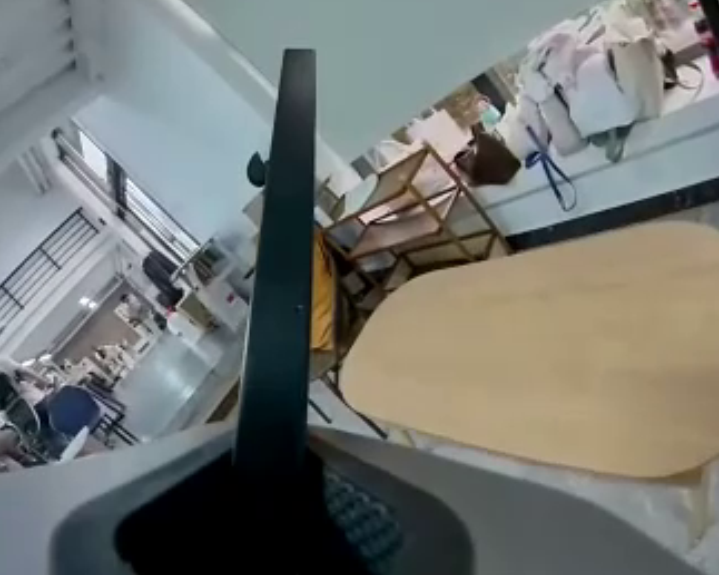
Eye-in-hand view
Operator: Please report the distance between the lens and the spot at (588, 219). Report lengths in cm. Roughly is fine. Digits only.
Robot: 128
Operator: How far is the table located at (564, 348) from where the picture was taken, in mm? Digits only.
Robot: 613
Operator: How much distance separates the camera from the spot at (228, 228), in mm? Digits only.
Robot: 2884
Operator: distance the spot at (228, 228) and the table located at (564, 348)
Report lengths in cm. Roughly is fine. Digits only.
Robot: 284
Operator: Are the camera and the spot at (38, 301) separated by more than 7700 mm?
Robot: No.
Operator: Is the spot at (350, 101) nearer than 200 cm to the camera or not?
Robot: Yes.
